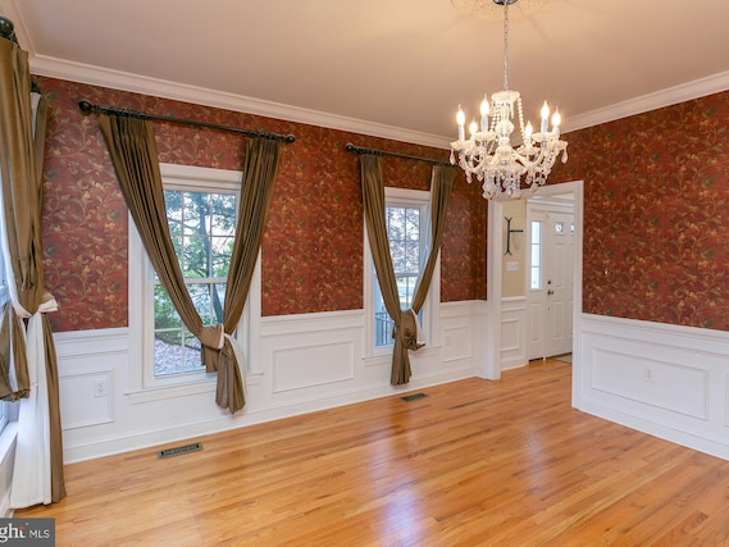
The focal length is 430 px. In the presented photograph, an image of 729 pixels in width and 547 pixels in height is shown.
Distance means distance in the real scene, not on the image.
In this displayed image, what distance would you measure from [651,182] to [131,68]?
4025 mm

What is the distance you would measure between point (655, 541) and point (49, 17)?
4.22 metres

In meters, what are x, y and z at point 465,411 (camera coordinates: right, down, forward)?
(0.93, 1.27, 3.92)

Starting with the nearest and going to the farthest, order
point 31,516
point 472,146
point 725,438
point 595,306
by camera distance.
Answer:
point 472,146
point 31,516
point 725,438
point 595,306

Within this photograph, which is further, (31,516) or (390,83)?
(390,83)

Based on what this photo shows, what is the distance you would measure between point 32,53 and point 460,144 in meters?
2.79

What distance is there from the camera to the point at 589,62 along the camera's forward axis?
278cm

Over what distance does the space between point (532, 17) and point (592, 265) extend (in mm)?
2395

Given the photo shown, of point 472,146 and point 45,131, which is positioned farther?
point 45,131

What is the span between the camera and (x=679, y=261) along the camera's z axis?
3.24 m

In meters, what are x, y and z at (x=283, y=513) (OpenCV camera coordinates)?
(-0.45, 1.34, 2.41)

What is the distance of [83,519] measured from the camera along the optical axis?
7.74ft

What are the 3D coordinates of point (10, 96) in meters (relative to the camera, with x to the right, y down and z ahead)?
(-1.72, -0.86, 2.14)

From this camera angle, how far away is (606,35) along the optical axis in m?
2.43

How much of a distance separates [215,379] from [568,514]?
2685mm

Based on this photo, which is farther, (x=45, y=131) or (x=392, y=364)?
(x=392, y=364)

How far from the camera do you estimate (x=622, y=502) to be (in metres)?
2.44

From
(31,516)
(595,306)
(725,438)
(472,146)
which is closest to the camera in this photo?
(472,146)

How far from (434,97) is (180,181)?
6.99 feet

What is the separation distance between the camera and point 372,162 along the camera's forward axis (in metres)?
4.12

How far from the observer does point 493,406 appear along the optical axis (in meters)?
4.06

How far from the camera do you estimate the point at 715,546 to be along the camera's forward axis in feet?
6.78

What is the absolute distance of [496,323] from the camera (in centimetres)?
497
